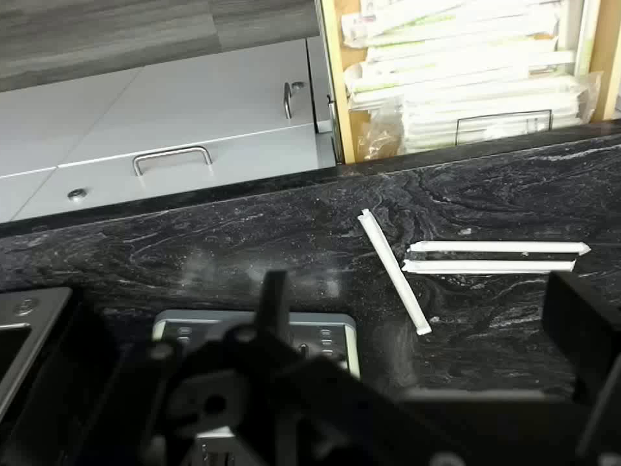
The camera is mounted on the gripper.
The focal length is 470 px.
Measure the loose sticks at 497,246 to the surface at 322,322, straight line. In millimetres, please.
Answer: 255 millimetres
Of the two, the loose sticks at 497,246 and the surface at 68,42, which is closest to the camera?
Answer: the loose sticks at 497,246
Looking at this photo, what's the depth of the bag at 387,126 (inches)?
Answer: 24.5 inches
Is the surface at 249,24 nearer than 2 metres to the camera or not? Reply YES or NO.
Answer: YES
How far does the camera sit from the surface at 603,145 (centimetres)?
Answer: 55.7 centimetres
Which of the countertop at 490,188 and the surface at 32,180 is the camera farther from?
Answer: the surface at 32,180
